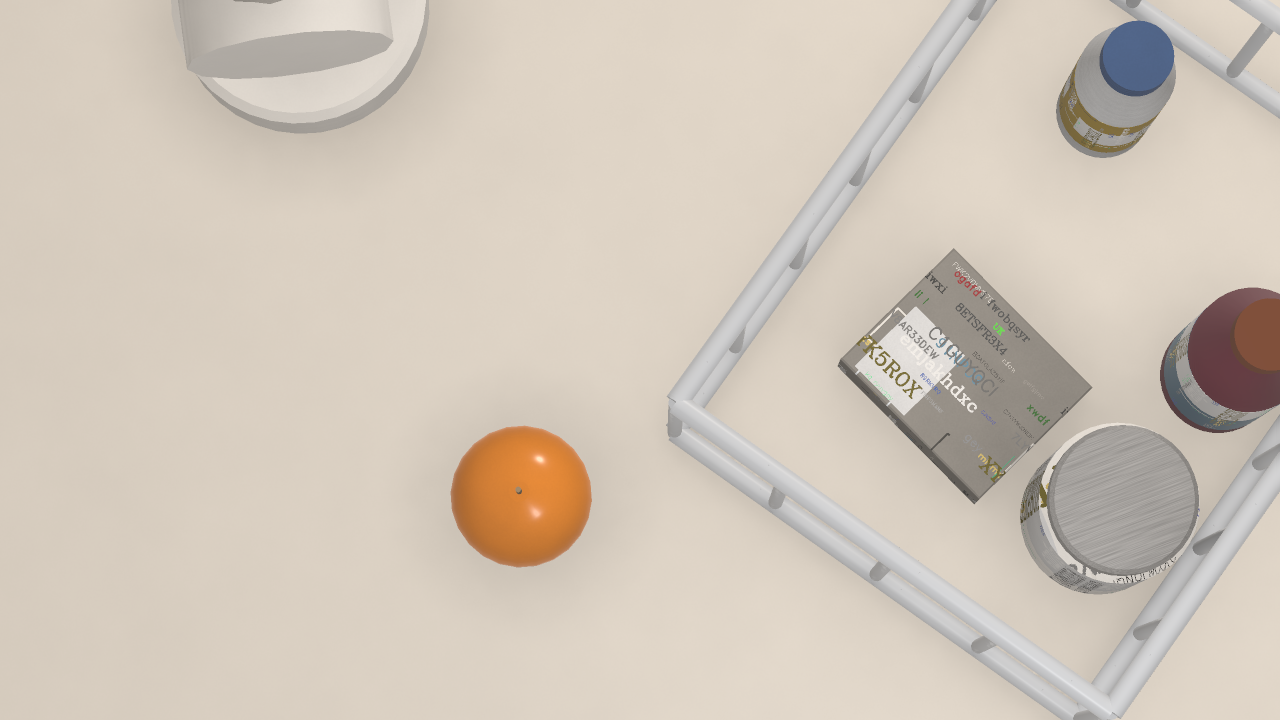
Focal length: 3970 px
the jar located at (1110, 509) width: 0.07 metres
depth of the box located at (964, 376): 1.75 metres
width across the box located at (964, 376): 0.09 metres
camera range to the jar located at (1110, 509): 1.66 metres
